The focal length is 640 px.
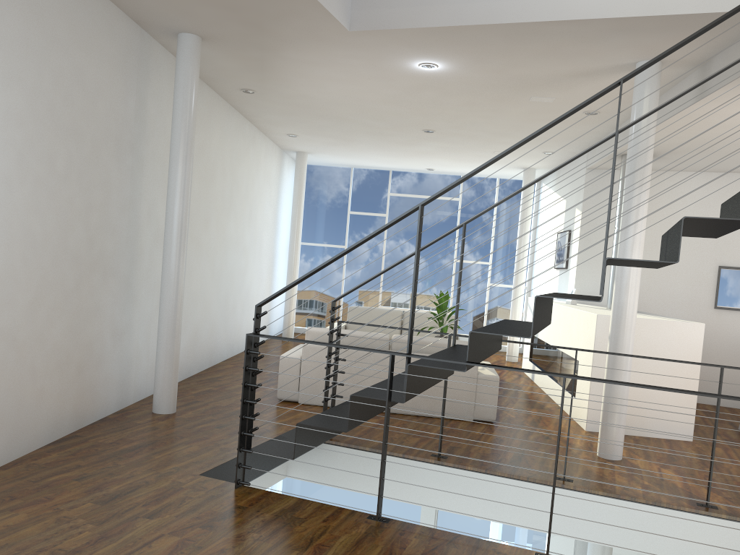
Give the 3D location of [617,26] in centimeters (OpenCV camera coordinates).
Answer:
(129, -139, 333)

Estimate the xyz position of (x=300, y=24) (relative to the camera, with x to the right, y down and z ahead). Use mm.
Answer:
(-396, -1549, 3675)

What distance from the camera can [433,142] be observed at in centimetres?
679

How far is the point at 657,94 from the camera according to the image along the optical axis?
150 inches

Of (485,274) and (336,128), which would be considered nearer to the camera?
(336,128)

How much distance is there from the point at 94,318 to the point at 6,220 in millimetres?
974

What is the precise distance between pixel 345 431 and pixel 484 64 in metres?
2.61

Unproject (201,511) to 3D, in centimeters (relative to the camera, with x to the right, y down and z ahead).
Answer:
(-69, 89, 263)

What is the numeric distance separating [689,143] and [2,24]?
4.61 m

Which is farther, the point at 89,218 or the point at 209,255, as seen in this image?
the point at 209,255

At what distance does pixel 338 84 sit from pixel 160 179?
1519mm

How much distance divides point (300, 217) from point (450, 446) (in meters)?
4.84

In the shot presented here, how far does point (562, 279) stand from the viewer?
7053mm

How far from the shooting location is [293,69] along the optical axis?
4.56 meters

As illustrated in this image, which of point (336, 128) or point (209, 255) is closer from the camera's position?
point (209, 255)

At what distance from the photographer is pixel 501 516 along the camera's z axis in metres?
3.47

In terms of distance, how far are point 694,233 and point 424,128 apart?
3.62m

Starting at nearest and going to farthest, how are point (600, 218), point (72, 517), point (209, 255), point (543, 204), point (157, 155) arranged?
point (72, 517) → point (157, 155) → point (209, 255) → point (600, 218) → point (543, 204)

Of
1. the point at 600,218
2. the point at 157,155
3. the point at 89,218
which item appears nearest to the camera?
the point at 89,218

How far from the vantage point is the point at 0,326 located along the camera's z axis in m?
2.85

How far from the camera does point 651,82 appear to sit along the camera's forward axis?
379 cm

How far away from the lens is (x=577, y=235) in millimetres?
6548

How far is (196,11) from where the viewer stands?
362 cm
